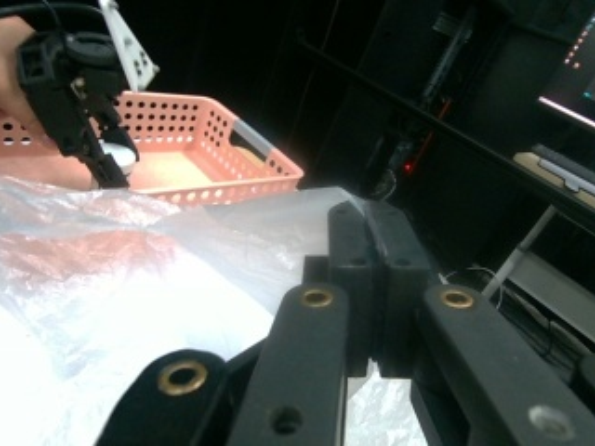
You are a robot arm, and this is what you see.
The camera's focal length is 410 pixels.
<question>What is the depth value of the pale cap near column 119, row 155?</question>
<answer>0.414 m</answer>
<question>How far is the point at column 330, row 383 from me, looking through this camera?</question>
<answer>0.053 m</answer>
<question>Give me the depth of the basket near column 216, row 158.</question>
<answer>0.567 m</answer>
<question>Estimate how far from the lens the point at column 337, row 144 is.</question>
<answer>1.541 m</answer>
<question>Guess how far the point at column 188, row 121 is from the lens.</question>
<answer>0.567 m</answer>
